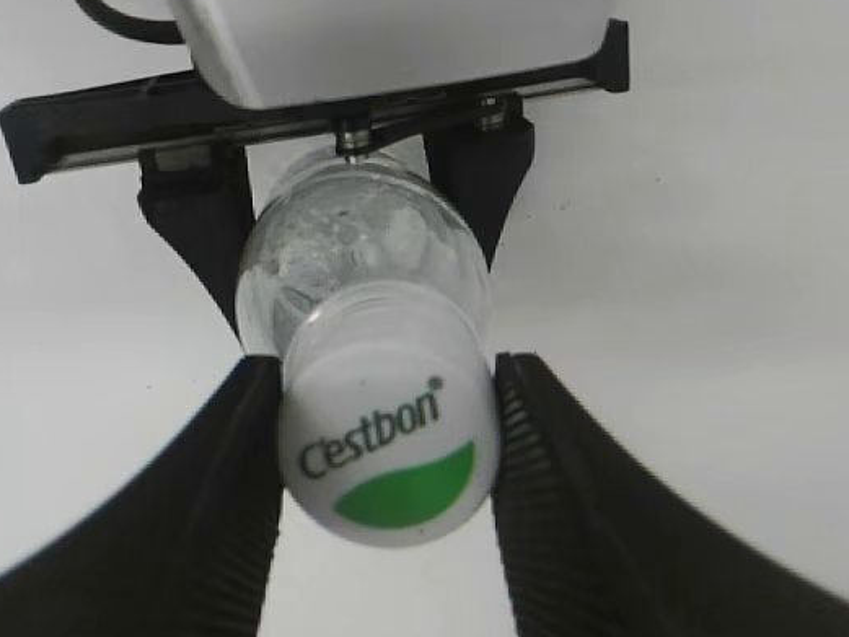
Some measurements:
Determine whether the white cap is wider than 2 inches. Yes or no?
No.
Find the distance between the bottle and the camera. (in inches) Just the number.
6.4
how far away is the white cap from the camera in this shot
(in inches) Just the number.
3.8
